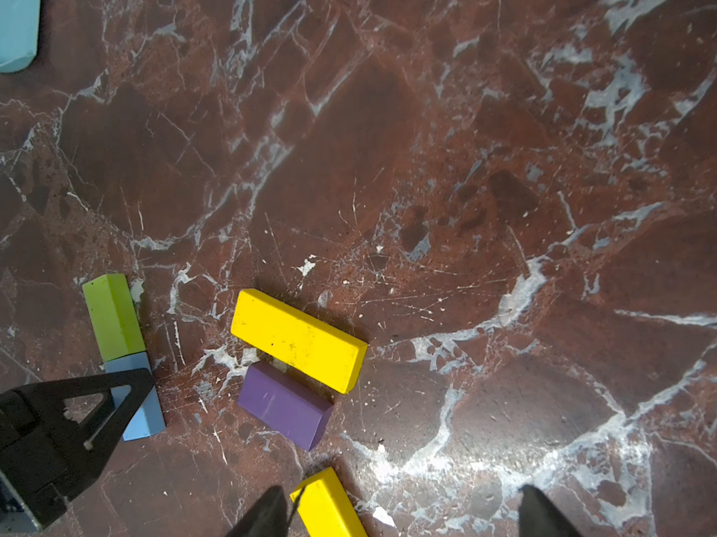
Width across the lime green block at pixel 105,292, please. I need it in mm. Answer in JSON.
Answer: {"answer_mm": 34}
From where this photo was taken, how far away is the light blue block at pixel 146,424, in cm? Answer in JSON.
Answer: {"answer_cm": 26.3}
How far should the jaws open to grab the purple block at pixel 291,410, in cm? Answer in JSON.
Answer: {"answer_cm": 3.4}
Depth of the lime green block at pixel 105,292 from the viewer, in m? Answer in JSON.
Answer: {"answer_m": 0.262}
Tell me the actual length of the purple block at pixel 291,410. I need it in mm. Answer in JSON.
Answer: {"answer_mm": 63}
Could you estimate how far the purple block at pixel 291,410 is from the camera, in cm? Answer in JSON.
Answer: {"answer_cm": 22.3}
